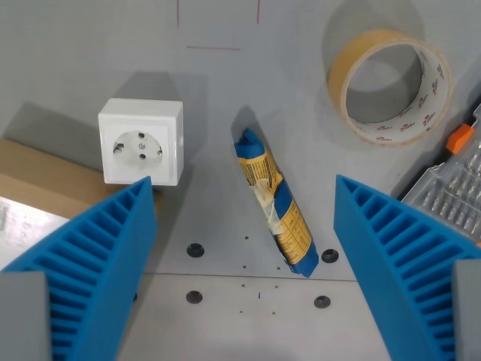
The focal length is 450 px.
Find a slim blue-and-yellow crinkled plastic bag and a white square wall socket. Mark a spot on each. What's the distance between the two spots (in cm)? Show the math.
Slim blue-and-yellow crinkled plastic bag: pixel (276, 203), depth ≈ 41.2 cm
White square wall socket: pixel (140, 141), depth ≈ 38.2 cm
Difference across the image ≈ 12.8 cm
Depth difference = 41.2 - 38.2 = 3.0 cm
Straight-line distance = √(difference across the image² + depth difference²) = √(12.8² + 3.0²) = 13.1 cm
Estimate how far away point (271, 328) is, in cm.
51.6
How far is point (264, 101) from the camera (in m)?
0.400
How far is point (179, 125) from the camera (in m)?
0.379
